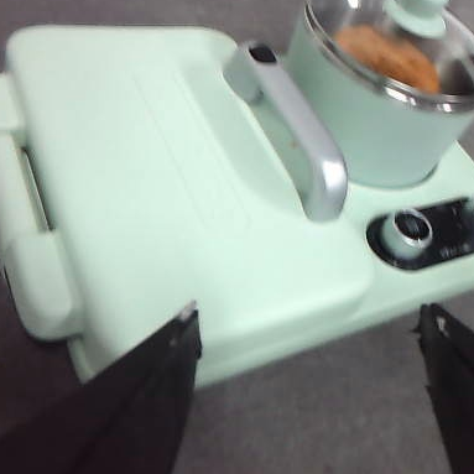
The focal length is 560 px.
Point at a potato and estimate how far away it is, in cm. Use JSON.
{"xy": [386, 57], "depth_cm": 41.1}
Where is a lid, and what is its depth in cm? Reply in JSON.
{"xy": [422, 10], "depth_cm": 39.6}
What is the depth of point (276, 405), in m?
0.349
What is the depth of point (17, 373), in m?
0.314
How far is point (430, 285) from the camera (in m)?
0.382
